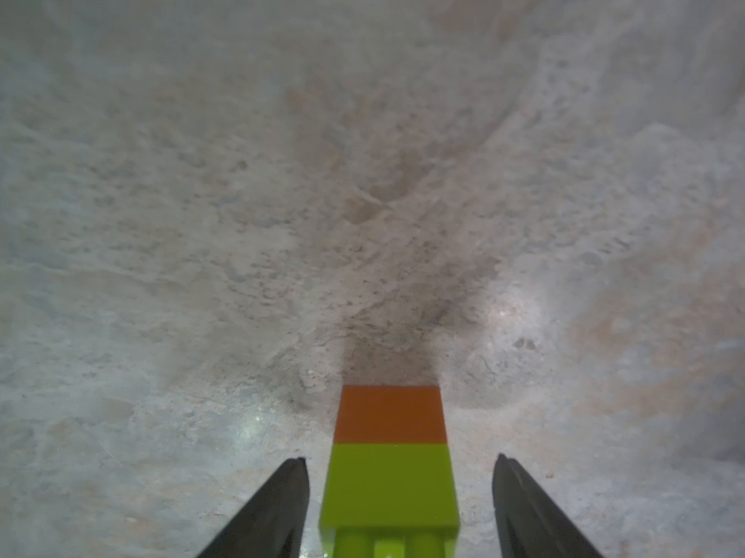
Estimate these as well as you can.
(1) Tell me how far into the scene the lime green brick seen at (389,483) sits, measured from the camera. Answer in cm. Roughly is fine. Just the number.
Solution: 8
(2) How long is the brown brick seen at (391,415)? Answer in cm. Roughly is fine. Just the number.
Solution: 3
